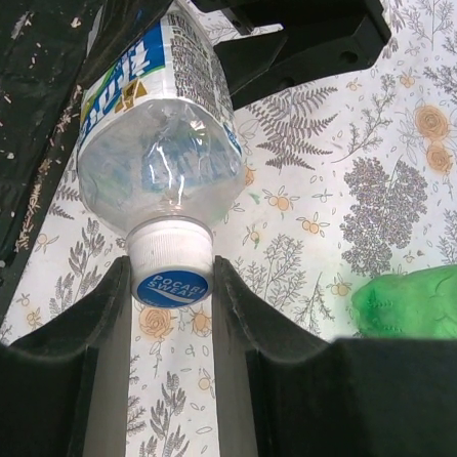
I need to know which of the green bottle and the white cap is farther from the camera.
Between the green bottle and the white cap, the one lying at greater depth is the green bottle.

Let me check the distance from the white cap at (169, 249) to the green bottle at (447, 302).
The distance from the white cap at (169, 249) to the green bottle at (447, 302) is 219mm.

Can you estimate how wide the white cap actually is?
To fit around the white cap, the fingers should spread 27mm.

